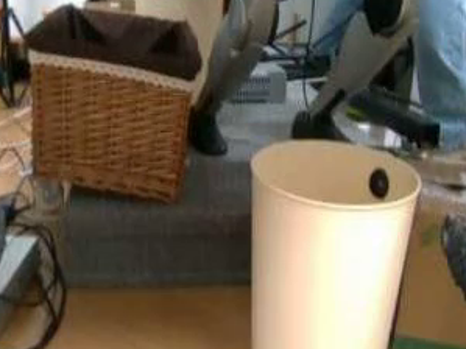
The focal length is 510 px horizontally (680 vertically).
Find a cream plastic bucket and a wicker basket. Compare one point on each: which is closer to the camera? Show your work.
Cream plastic bucket: pixel (331, 240), depth ≈ 61.5 cm
Wicker basket: pixel (108, 120), depth ≈ 95.9 cm
Depths: 61.5 < 95.9
Closer: cream plastic bucket
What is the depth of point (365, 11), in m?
1.10
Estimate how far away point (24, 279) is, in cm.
95.7
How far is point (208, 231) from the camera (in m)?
0.97
